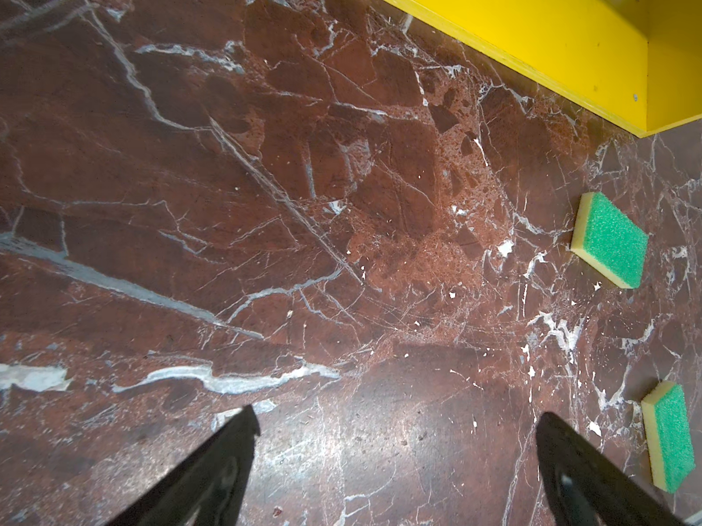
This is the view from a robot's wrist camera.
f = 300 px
Please say if the green sponge at (608, 242) is on the left or right of the tool. Use a full sentence. With the gripper as reference, the green sponge at (608, 242) sits to the right.
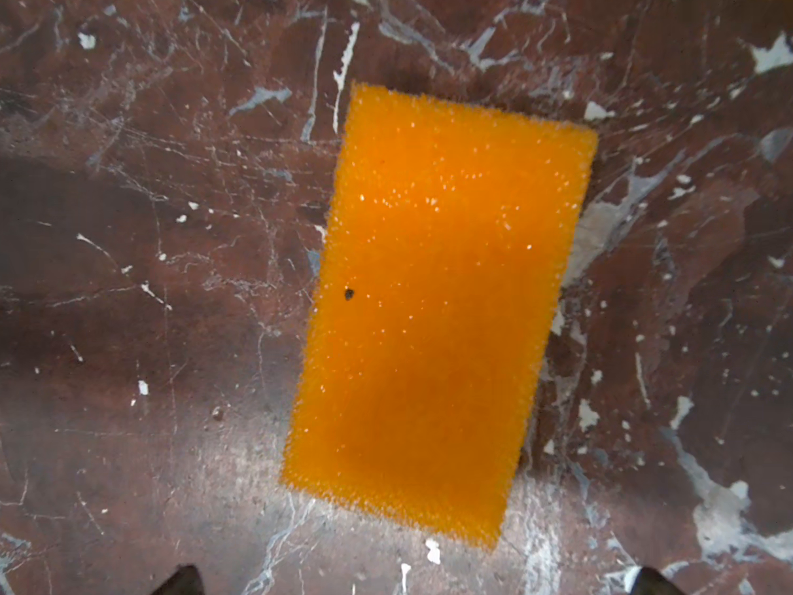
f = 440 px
Please say if the fuzzy orange sponge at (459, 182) is on the left or right of the tool. Use a full sentence. With the gripper as reference, the fuzzy orange sponge sits to the right.
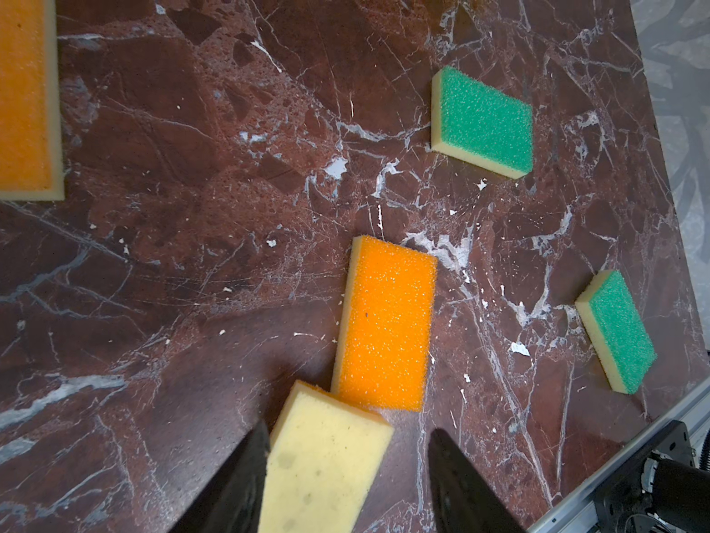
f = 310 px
Please say if the orange rectangular sponge at (380, 369) is on the left or right of the tool. Use a full sentence. With the gripper as reference, the orange rectangular sponge at (380, 369) sits to the right.
